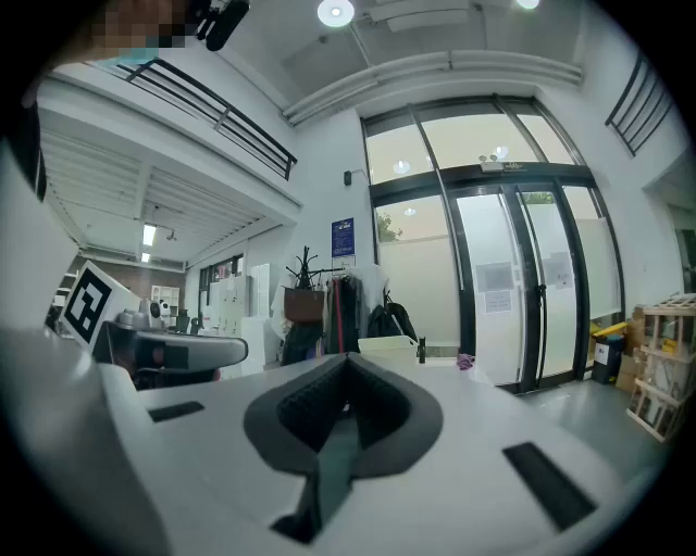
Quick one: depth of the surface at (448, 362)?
885 mm from the camera.

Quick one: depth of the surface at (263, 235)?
2638 mm from the camera.

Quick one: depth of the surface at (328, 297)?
1489 mm from the camera.

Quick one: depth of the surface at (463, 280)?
1521 mm from the camera.

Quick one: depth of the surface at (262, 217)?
2587 mm from the camera.

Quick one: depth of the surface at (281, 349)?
1734 mm from the camera.

